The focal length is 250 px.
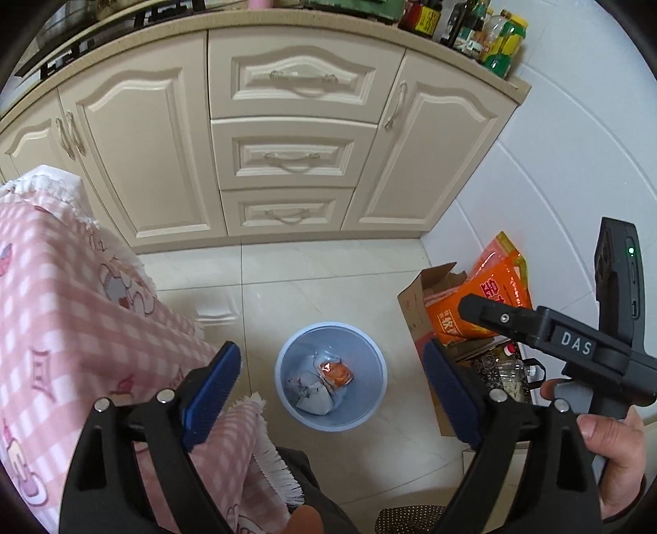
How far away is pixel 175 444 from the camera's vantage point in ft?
0.16

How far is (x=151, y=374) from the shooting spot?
0.428ft

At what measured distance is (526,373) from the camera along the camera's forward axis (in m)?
0.54

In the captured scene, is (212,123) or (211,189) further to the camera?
(211,189)

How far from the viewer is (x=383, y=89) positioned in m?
0.46

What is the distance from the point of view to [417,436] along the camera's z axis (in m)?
0.71

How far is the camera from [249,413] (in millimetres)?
276

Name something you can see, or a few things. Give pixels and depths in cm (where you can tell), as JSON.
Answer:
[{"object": "worktop", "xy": [329, 24]}, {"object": "light blue trash bin", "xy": [288, 395]}, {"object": "pale tiled floor", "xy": [329, 284], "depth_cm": 93.0}, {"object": "orange wrapper", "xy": [337, 371], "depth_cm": 69.8}]

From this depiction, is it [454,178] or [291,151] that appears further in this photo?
[454,178]

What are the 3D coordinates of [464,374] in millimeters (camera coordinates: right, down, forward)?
(51, 38, 81)

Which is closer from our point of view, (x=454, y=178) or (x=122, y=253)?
(x=122, y=253)

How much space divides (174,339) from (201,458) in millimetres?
113

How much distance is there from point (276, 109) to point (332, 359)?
678mm

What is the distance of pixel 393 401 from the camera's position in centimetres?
76.8

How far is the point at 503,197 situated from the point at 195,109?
34.55 inches

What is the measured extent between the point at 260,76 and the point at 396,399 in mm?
989

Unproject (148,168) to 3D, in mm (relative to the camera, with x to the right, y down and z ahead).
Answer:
(-482, -280, 493)

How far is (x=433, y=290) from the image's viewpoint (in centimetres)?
95.8
